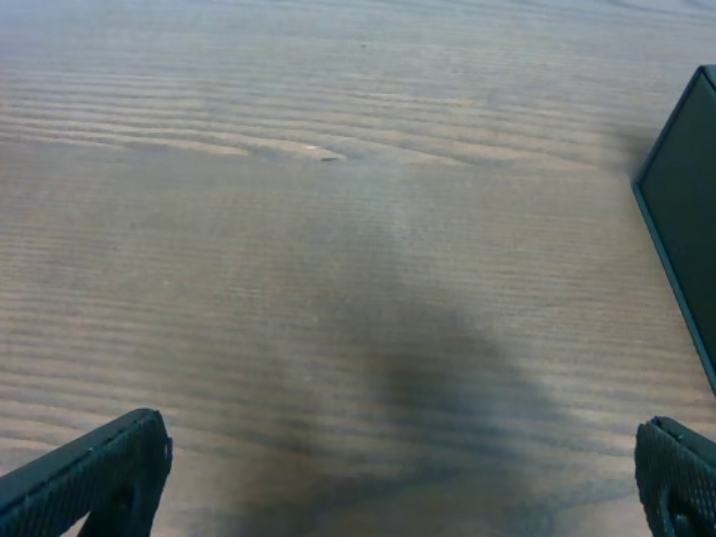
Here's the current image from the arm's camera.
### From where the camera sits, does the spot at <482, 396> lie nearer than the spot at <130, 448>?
no

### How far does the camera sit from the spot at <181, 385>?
8.5 inches

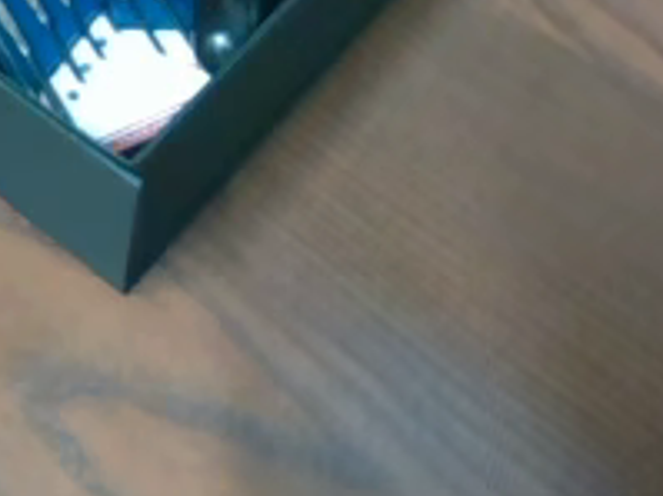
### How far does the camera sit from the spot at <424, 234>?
14.9 inches

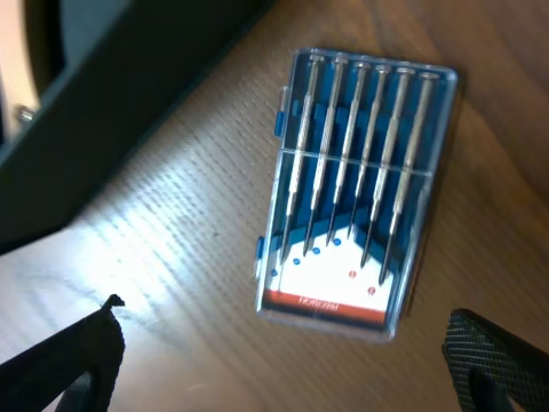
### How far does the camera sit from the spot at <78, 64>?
4.1 inches

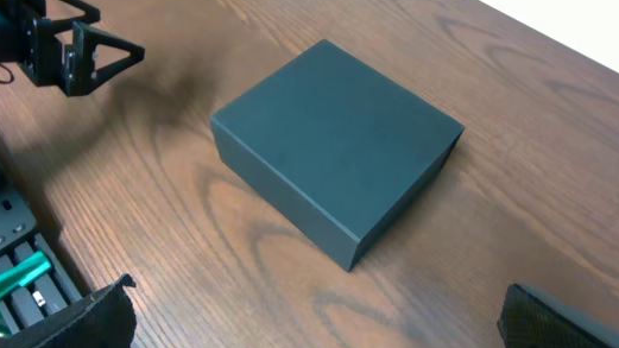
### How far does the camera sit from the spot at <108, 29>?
23.4 inches

